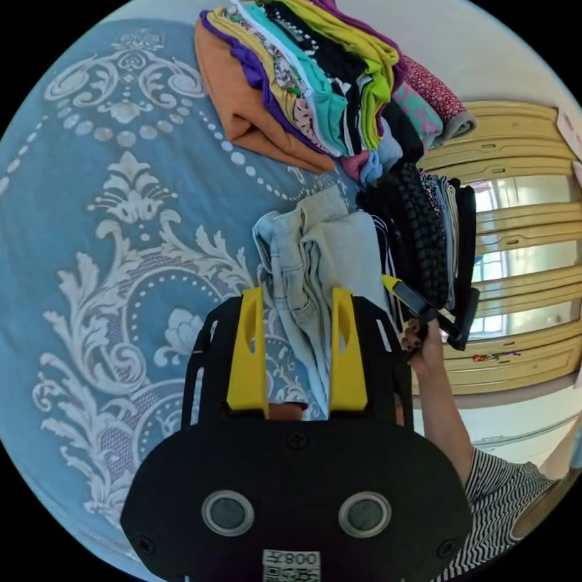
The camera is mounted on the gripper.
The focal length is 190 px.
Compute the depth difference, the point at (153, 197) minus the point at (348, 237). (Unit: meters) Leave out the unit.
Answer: -0.204
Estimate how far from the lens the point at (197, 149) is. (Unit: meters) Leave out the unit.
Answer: 0.203
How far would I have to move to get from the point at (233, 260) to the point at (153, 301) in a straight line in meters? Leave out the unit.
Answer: 0.110
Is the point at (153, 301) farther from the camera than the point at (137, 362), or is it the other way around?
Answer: point at (153, 301)
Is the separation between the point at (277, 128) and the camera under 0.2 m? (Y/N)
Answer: N
